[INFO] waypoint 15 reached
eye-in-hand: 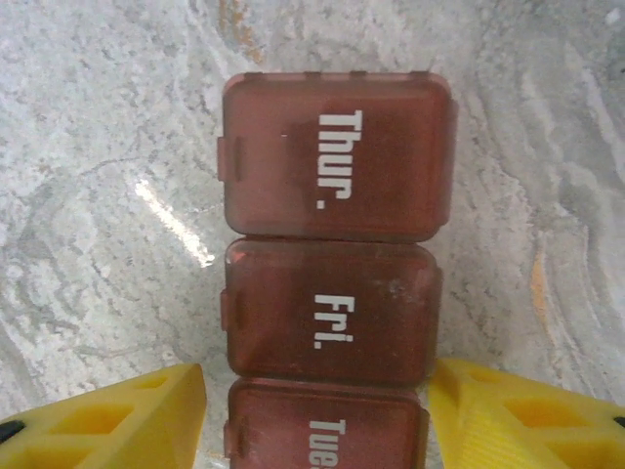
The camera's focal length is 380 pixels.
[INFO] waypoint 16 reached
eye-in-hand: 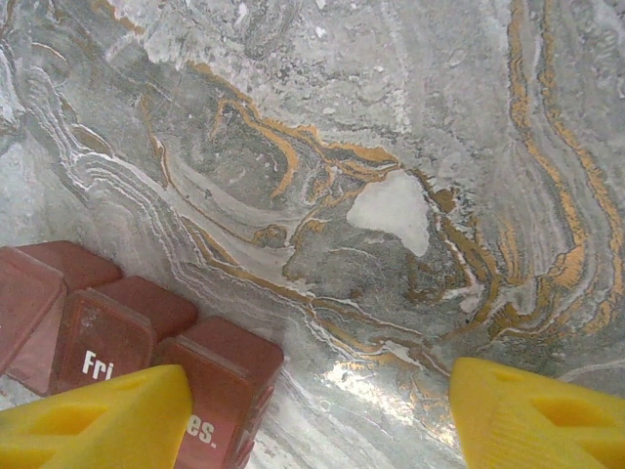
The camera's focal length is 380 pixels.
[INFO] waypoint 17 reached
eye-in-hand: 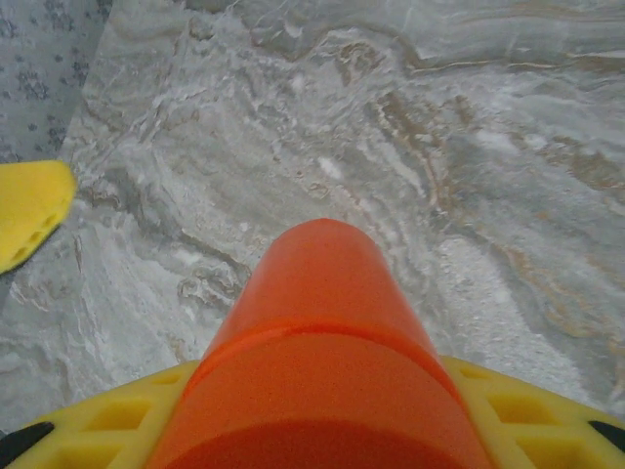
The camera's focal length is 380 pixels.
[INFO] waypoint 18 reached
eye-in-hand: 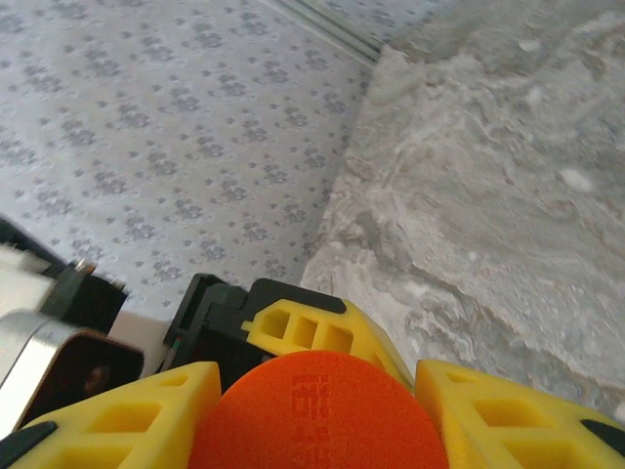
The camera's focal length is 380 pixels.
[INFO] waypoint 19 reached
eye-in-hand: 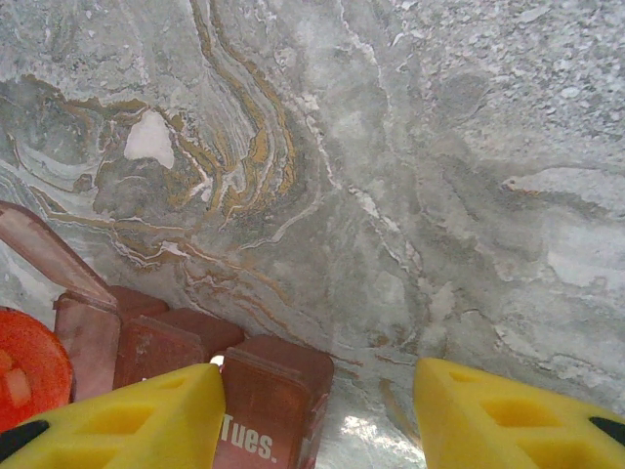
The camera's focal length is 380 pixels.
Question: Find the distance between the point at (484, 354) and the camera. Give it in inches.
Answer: Close to 3.7 inches.

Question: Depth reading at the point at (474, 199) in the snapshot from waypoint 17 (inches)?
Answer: I'd estimate 13.2 inches.

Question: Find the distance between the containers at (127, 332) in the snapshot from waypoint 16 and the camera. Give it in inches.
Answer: 3.7 inches.

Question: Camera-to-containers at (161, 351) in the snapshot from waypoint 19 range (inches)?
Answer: Looks like 4.0 inches.

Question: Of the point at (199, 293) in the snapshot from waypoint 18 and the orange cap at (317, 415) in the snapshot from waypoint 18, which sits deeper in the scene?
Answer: The point at (199, 293) in the snapshot from waypoint 18 is the farther one.

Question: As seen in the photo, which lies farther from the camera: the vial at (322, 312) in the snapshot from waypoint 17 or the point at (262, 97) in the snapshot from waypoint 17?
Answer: The point at (262, 97) in the snapshot from waypoint 17 is further away.

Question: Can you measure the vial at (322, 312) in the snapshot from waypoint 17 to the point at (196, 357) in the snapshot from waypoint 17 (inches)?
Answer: 15.5 inches

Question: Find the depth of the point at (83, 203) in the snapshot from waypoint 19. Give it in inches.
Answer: Looks like 5.5 inches.

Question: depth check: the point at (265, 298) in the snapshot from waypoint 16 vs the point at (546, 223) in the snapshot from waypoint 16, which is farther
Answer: It would be the point at (265, 298) in the snapshot from waypoint 16.

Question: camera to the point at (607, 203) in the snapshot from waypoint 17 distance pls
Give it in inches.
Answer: I'd say 11.7 inches.

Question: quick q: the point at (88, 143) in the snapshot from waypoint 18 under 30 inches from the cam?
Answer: Yes

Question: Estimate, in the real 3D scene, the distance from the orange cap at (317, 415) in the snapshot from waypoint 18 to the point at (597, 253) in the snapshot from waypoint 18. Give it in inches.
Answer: About 12.0 inches.

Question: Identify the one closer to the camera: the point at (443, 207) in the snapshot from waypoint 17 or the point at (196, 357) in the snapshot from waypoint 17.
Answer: The point at (443, 207) in the snapshot from waypoint 17 is closest.

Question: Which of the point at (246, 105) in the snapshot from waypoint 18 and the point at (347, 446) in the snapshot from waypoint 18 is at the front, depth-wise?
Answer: Pretty sure it's the point at (347, 446) in the snapshot from waypoint 18.

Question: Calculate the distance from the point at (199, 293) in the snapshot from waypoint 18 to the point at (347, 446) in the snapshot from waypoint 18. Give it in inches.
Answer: Best guess: 4.6 inches.

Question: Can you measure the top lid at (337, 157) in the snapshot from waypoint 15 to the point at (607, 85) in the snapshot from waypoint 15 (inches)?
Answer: Straight line: 2.3 inches.

